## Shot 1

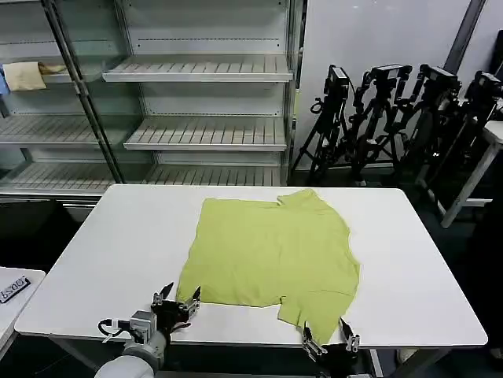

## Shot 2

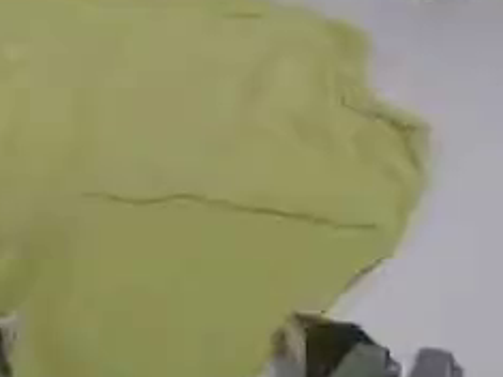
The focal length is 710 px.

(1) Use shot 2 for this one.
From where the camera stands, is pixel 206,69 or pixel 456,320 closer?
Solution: Pixel 456,320, by the look of it.
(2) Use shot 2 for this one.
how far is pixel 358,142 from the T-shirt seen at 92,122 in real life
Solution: Best guess: 13.7 centimetres.
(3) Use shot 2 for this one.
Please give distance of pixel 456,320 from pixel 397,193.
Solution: 8.7 centimetres or so.
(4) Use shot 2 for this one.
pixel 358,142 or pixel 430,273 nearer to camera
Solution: Pixel 430,273 is the nearer one.
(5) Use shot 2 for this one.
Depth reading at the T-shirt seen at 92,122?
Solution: The camera is 36.1 centimetres from the T-shirt seen at 92,122.
